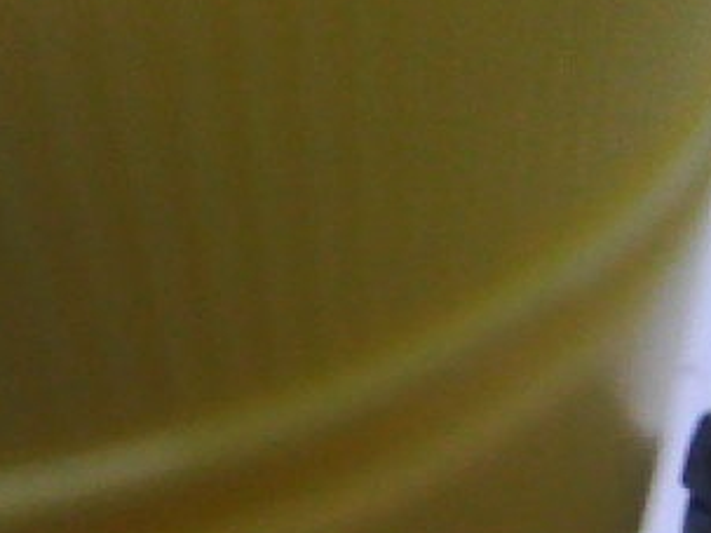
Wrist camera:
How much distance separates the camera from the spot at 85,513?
5.0 in
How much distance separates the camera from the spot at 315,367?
5.6 in
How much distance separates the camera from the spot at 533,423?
6.0 in
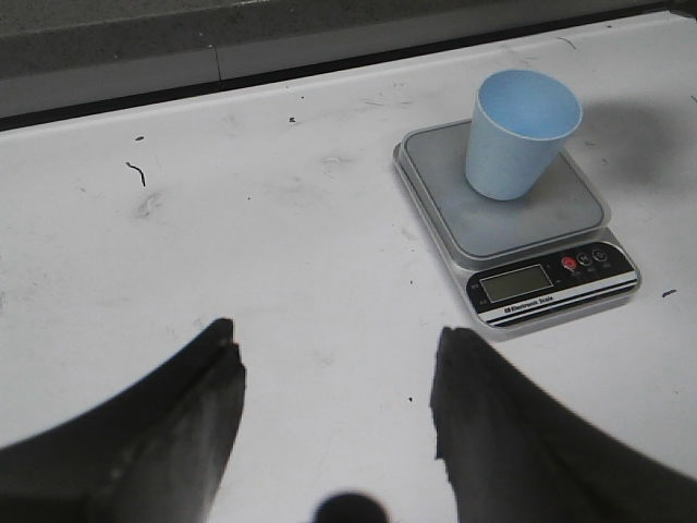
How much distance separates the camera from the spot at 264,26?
20.1 in
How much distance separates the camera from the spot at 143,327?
15.8 in
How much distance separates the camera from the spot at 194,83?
21.7 in
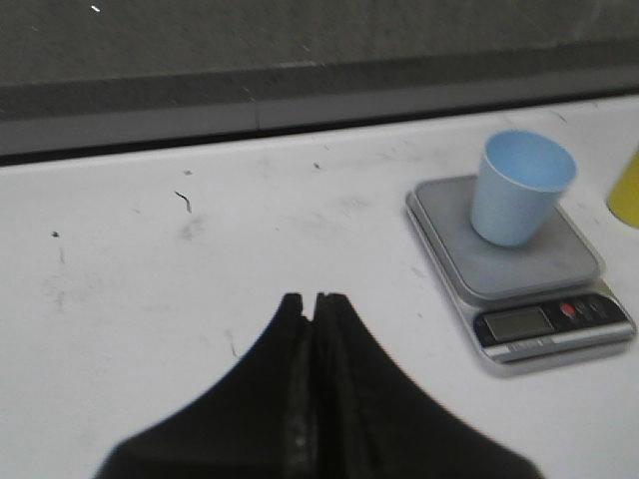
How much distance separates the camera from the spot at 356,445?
2.6 in
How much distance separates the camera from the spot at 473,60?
23.1 in
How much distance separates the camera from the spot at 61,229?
18.9 in
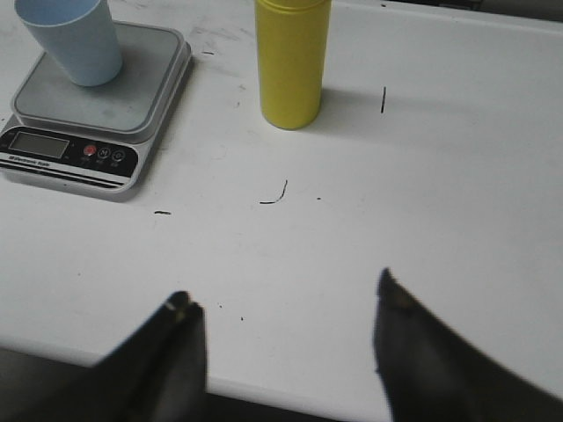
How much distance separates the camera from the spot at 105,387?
2.8 in
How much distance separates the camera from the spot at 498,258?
15.0 in
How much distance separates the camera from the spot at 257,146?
17.5 in
